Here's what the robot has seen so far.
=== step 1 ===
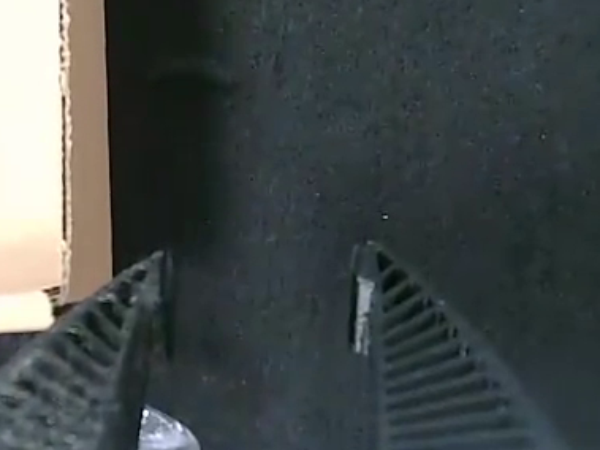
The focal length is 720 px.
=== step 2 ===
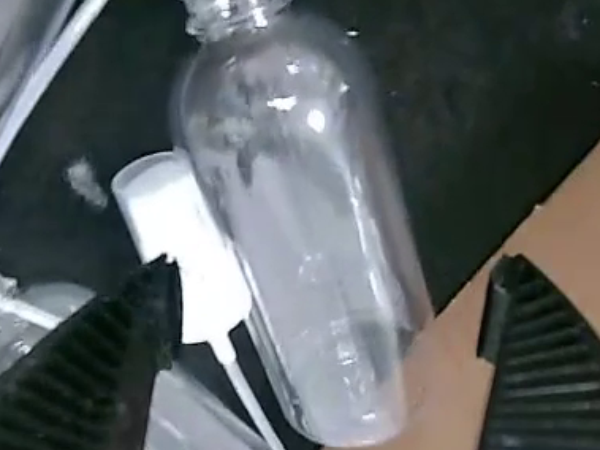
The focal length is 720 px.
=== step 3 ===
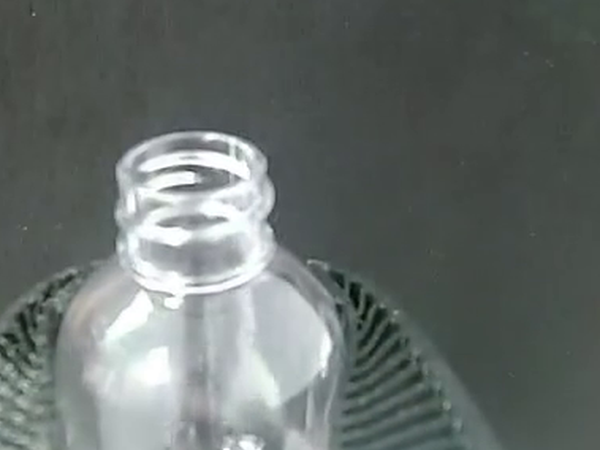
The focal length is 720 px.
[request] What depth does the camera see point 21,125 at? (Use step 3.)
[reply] about 248 millimetres
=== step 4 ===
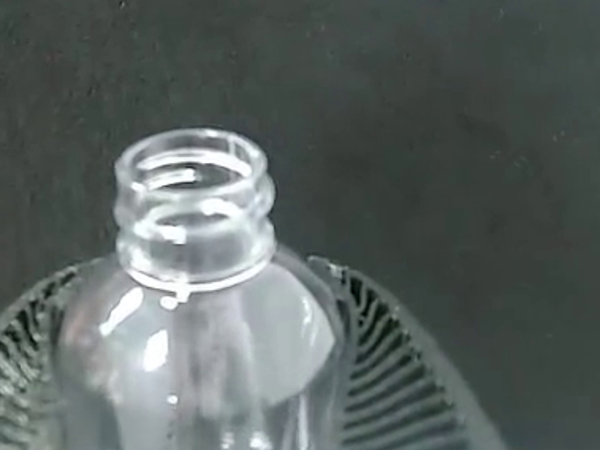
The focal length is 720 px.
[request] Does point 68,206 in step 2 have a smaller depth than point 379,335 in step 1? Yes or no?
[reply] no
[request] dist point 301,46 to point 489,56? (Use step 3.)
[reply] about 74 millimetres
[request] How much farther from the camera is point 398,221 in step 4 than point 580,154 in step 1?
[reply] 87 millimetres
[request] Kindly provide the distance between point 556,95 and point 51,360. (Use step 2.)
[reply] about 135 millimetres
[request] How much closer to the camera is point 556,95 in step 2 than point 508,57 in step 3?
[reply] 102 millimetres
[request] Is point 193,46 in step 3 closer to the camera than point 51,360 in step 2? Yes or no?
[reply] no
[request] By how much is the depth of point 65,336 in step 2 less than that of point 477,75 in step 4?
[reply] 179 millimetres
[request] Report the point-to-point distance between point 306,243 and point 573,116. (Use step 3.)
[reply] about 116 millimetres
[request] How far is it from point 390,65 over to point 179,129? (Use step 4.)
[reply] about 85 millimetres
